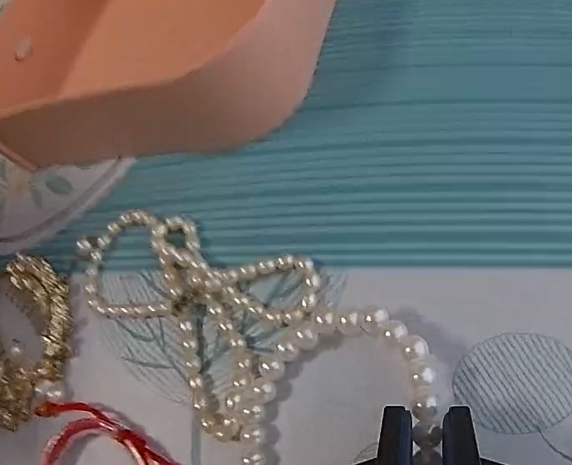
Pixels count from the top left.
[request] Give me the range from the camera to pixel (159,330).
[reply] Pixel (159,330) is at a depth of 18.0 centimeters.
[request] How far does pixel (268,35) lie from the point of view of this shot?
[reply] The distance between the lens and pixel (268,35) is 16.6 centimeters.
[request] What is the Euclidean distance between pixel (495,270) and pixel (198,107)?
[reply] Between pixel (495,270) and pixel (198,107), the distance is 11.2 centimeters.
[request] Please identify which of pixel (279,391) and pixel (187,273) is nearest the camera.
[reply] In the depth comparison of pixel (279,391) and pixel (187,273), the closer one is pixel (279,391).
